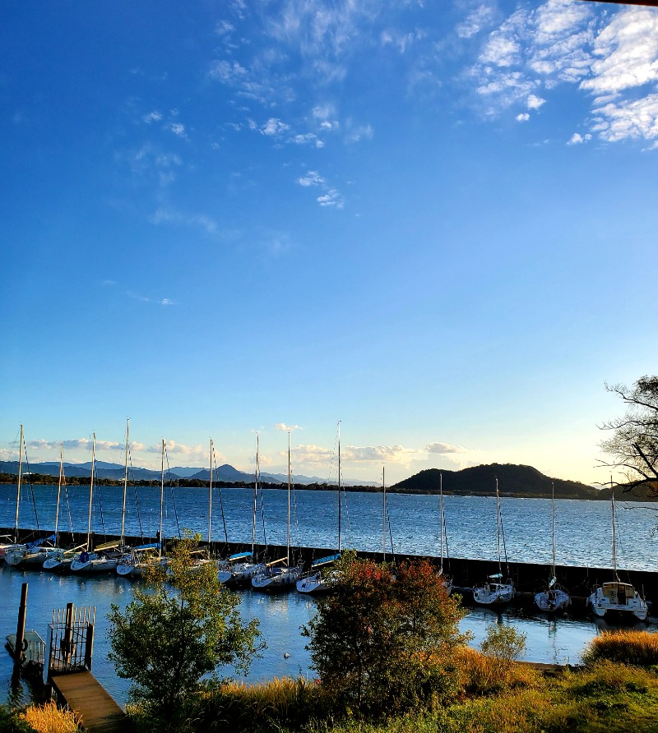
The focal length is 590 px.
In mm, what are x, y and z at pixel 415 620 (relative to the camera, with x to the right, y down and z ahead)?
(2699, 7917, 18391)

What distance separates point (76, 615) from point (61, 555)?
27.5 metres

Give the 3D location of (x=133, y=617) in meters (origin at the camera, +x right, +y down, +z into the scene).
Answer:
(-5.49, 7.06, 16.61)

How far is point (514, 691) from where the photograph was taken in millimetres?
20938

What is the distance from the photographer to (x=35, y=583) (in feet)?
186

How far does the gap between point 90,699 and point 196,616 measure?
7.91 meters

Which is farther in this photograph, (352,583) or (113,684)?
(113,684)

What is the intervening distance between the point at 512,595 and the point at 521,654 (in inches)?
776

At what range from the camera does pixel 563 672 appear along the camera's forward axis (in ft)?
78.8

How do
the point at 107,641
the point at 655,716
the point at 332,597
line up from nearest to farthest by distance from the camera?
the point at 655,716, the point at 332,597, the point at 107,641

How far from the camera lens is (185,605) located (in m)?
17.3

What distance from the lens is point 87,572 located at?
6222 centimetres

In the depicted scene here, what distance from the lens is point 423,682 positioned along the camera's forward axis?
18281mm

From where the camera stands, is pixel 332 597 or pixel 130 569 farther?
pixel 130 569

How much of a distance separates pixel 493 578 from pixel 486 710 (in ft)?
144

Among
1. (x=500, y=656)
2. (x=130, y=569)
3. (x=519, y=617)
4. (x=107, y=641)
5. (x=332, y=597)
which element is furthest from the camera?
(x=130, y=569)

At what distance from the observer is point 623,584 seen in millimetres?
47438

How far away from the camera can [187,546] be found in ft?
58.6

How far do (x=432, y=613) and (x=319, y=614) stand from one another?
12.8ft

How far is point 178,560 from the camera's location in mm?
17359

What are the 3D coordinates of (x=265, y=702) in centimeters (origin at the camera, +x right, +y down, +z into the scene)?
(-211, 1112, 1956)

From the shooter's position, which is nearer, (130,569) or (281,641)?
(281,641)

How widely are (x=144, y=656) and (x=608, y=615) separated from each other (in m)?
42.4
